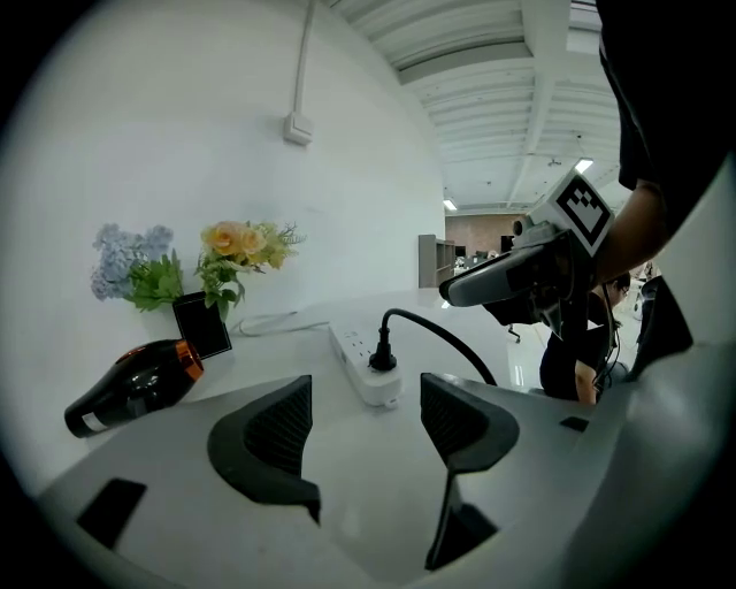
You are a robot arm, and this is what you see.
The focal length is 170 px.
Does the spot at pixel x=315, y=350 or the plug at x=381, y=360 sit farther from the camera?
spot at pixel x=315, y=350
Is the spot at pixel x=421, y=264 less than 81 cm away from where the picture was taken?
no
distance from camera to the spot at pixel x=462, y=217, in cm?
478.8
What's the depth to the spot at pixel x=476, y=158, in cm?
265.4
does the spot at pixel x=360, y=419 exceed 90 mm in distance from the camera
yes
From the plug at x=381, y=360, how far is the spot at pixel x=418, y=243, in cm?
130.7
